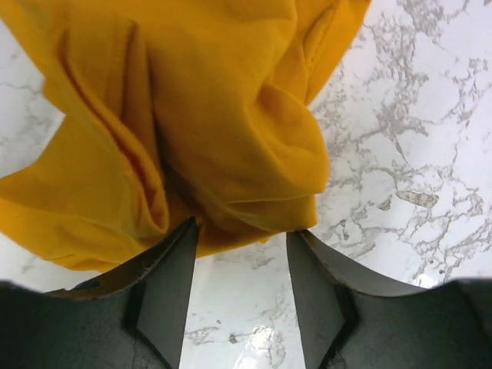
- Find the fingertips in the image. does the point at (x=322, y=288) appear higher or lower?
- Lower
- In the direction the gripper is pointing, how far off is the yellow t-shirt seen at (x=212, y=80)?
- 1.7 centimetres
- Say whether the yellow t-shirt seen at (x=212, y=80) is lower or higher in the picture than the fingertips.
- Higher
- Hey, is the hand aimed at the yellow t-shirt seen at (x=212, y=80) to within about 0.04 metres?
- No
